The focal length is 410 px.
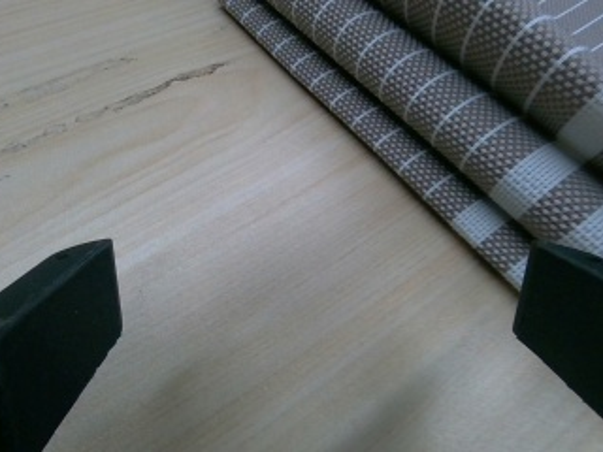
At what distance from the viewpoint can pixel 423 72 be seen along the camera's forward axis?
0.137 m

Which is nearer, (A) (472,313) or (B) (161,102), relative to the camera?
(A) (472,313)

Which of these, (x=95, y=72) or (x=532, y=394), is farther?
(x=95, y=72)

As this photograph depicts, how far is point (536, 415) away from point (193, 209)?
0.120 metres

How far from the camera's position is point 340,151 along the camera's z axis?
15.7 centimetres

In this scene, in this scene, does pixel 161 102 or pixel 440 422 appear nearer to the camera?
pixel 440 422

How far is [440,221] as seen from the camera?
0.478 ft

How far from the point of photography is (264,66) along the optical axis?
17.7 cm

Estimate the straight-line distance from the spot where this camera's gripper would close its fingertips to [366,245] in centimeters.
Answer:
3.0

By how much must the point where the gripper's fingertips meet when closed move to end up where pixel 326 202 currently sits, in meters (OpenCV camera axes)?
(0.005, -0.016, 0.031)

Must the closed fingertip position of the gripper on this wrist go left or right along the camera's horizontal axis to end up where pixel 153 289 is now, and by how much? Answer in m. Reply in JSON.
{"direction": "left", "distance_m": 0.049}

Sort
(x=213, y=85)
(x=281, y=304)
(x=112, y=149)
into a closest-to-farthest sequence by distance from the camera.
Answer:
1. (x=281, y=304)
2. (x=112, y=149)
3. (x=213, y=85)

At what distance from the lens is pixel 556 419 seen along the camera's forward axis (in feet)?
0.383

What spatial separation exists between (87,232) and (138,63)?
0.083 metres

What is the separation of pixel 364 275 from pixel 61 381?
91mm

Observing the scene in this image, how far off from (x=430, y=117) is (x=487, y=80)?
0.068ft

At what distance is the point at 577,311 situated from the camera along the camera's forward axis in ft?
0.246

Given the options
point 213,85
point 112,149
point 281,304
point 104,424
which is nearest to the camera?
point 104,424

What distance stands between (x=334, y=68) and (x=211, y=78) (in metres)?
0.051

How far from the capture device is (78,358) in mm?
70

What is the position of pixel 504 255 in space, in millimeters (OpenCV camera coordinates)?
(63, 9, 131)

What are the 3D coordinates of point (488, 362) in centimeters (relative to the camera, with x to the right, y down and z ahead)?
(5.5, 4.0, 12.3)

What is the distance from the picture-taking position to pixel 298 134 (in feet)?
0.523

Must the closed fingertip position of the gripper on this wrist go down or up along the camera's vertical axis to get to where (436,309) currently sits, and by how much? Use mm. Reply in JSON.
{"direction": "down", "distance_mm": 19}

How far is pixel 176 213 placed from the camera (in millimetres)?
137

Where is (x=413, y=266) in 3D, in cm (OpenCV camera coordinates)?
(3.7, 1.3, 13.6)

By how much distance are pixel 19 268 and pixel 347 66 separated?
131 millimetres
